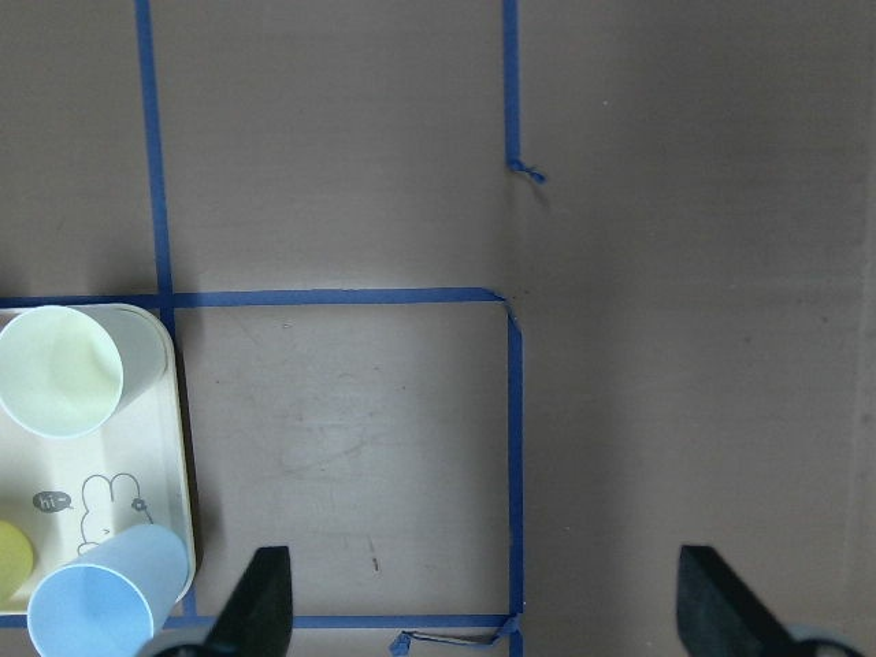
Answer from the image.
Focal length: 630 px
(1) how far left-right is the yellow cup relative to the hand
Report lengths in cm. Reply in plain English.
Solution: Just about 31.4 centimeters left.
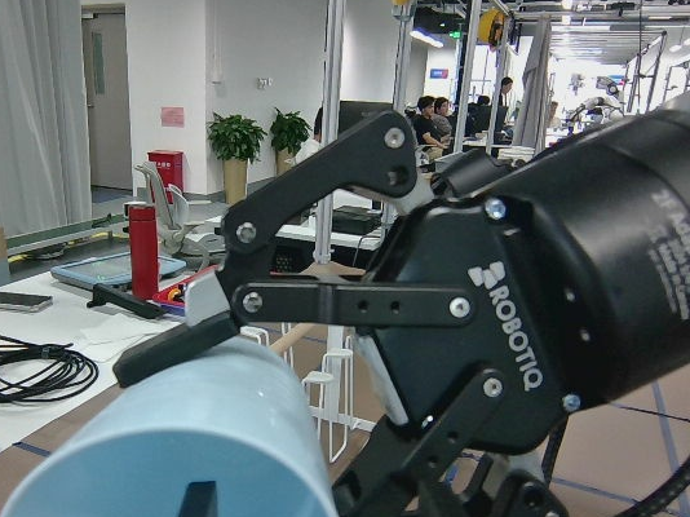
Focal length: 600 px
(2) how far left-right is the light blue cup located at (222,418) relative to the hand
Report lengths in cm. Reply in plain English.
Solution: Just about 2.5 centimeters left.
